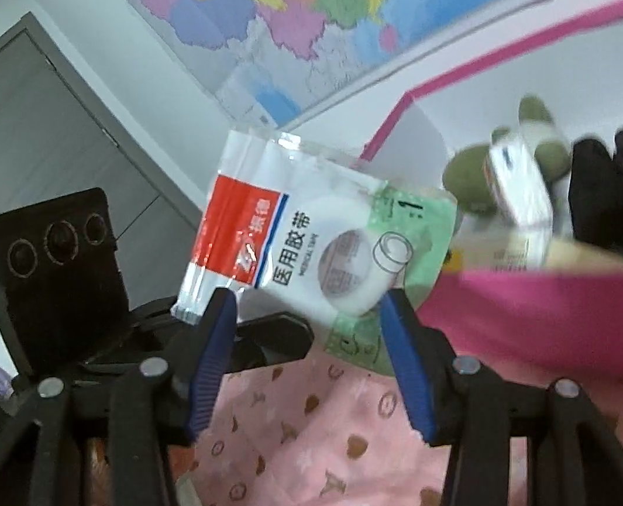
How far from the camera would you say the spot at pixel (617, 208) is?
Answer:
151 mm
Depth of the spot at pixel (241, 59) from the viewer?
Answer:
562 mm
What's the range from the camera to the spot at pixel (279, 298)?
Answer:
134 mm
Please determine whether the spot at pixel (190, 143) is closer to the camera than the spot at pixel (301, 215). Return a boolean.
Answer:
false
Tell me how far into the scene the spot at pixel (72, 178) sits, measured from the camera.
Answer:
1222 mm
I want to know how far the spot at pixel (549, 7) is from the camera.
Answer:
211 mm
